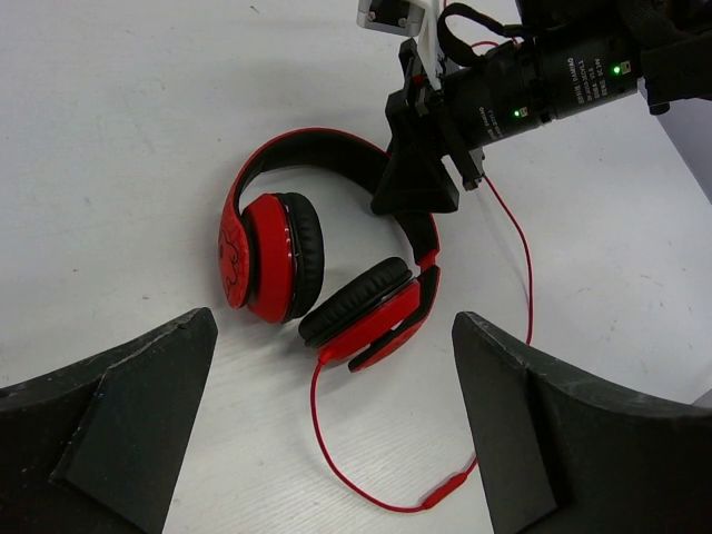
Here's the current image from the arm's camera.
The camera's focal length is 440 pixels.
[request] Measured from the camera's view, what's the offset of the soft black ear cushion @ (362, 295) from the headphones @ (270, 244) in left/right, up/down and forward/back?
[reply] 54 mm to the right, 31 mm down, 10 mm forward
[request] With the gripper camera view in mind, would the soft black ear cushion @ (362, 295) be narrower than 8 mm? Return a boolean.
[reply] false
